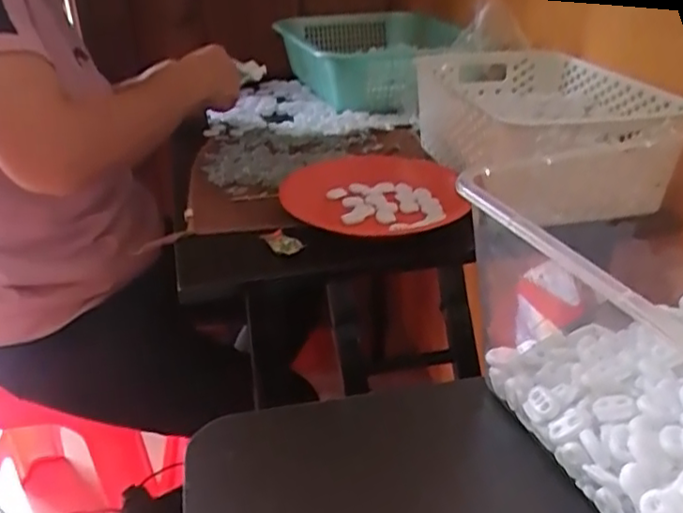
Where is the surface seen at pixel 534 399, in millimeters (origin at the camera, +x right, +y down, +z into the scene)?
(115, 85, 382)

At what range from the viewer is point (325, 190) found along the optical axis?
711 mm

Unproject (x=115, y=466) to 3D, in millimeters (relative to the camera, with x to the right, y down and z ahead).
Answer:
(-350, 325, 1007)

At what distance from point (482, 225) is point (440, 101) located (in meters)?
0.533

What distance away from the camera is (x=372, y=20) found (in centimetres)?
141.4

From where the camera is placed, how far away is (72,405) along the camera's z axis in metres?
0.863

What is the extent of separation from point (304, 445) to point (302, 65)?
90.3cm

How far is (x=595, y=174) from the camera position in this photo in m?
0.614

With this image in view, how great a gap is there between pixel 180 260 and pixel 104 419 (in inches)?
13.97

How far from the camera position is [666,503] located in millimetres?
289

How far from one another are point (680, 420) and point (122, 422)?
0.727 meters

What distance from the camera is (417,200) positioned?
693 mm

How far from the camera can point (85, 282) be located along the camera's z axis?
0.806m

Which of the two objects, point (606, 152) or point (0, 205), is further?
point (0, 205)

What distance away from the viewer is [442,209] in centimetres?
66.5

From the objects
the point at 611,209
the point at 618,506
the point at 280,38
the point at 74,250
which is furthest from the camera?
the point at 280,38

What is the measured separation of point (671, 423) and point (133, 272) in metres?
0.652

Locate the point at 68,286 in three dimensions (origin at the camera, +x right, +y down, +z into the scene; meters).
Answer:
(-0.336, 0.036, 0.799)

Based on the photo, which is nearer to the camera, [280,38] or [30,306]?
[30,306]

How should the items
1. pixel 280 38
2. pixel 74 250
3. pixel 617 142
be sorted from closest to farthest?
pixel 617 142 → pixel 74 250 → pixel 280 38

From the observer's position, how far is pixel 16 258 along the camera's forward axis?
76.6 centimetres

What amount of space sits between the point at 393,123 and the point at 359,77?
9.2 cm

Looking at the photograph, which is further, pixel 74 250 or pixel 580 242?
pixel 74 250
